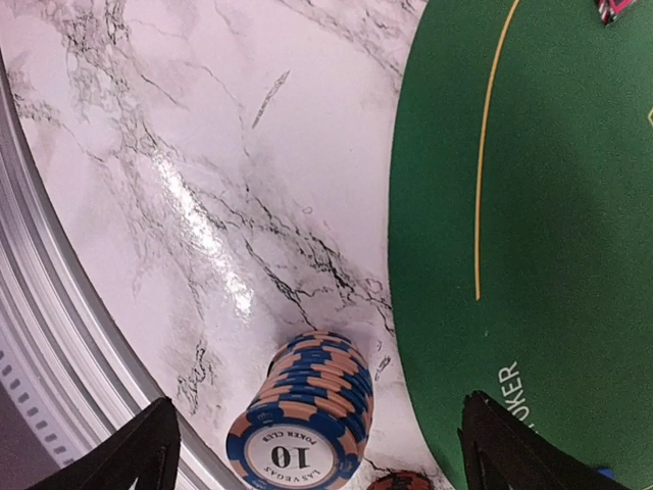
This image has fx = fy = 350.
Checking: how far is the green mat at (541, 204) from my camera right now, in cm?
13.2 centimetres
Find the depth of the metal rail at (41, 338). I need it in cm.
15.6 centimetres
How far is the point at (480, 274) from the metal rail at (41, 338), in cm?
23.4 centimetres
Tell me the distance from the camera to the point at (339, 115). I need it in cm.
13.5 centimetres
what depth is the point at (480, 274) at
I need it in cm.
13.7 centimetres
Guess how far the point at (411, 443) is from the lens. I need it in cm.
14.8 centimetres
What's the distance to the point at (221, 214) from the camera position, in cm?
14.1 centimetres
